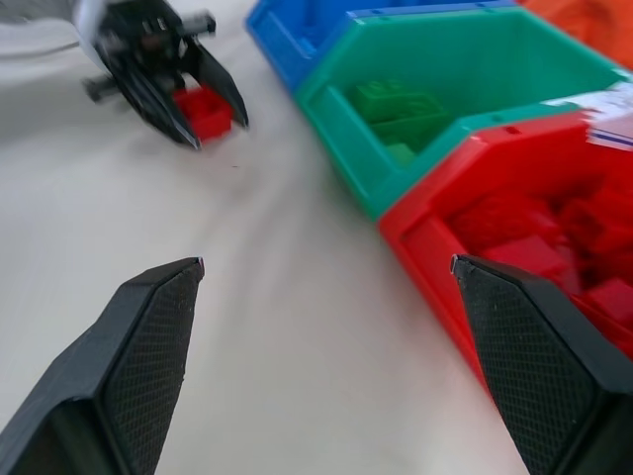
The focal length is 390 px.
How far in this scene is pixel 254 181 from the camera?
0.264 m

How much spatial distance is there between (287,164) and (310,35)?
0.148 metres

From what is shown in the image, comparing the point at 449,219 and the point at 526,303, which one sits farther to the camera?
the point at 449,219

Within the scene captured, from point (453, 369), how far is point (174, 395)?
0.486 feet

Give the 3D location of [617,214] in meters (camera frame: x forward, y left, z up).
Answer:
(0.207, -0.164, 0.012)

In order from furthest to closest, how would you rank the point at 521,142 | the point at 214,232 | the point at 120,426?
the point at 214,232, the point at 521,142, the point at 120,426

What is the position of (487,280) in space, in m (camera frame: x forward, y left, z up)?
(0.086, -0.039, -0.010)

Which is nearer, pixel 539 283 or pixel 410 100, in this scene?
pixel 539 283

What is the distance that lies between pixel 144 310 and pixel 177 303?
0.015m

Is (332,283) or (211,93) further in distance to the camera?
(211,93)

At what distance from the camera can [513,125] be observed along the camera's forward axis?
7.16 inches

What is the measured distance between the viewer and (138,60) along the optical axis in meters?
0.255

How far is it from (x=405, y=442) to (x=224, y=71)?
0.257 metres

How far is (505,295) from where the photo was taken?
7.8 cm

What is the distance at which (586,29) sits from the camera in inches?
13.19

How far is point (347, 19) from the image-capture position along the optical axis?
246 mm

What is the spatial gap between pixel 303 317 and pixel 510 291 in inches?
5.35

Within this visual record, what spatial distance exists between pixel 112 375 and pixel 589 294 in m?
0.188

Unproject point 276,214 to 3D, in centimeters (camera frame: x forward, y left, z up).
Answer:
(24.8, 2.2, 1.4)

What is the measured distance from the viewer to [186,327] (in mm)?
88

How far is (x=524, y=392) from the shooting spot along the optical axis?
0.071 metres

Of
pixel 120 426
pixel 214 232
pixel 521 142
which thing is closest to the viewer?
pixel 120 426

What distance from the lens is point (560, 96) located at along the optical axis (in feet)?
0.879
